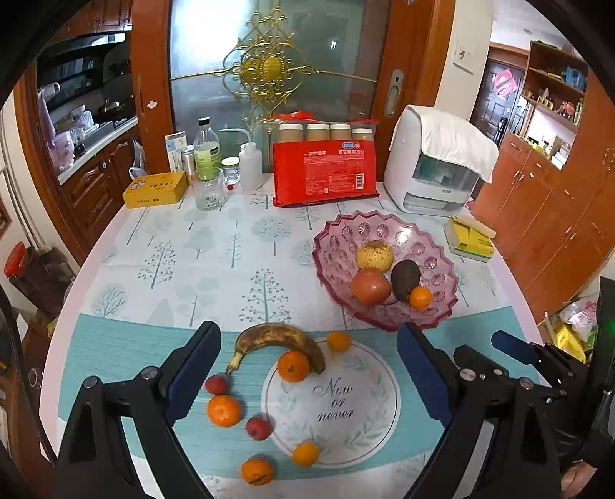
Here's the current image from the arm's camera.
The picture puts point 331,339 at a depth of 336 mm.
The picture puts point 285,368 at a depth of 287 mm.
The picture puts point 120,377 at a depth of 256 mm.
